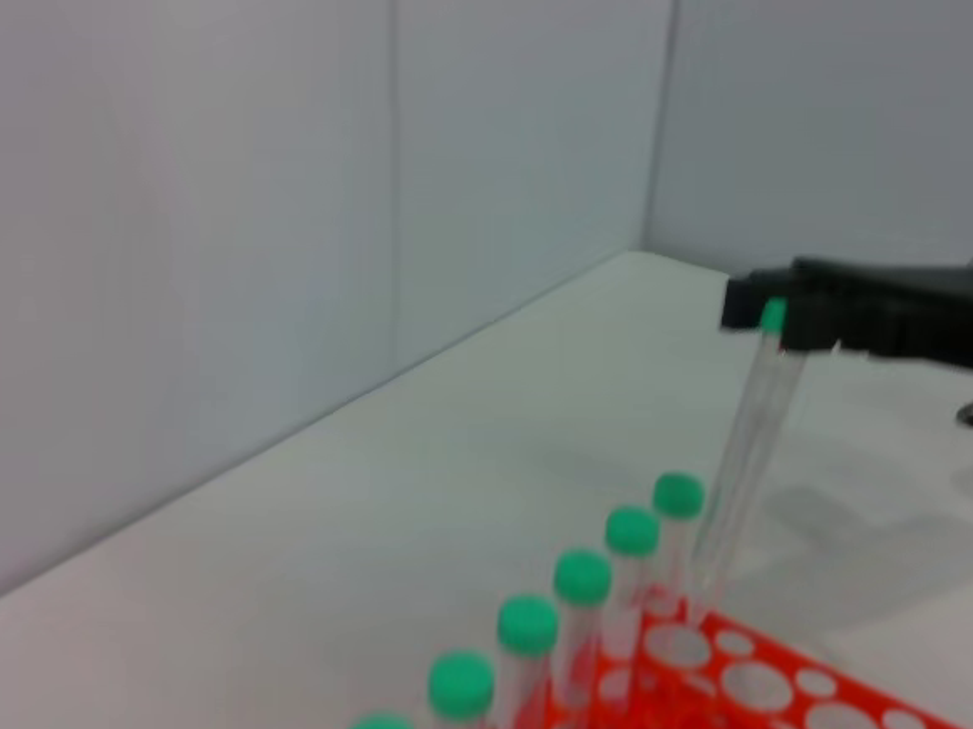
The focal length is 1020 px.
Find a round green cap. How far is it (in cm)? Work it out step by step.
Pixel: (463, 677)
Endpoints: (461, 652), (461, 719)
Apparent size = 719 - 652 = 67 px
Actual size: about 2.0 cm
Distance = focal length * actual size / apparent size = 1020 * 2.0 / 67 = 30.4 cm
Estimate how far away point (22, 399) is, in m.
0.490
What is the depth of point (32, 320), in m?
0.479
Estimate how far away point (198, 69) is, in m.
0.505
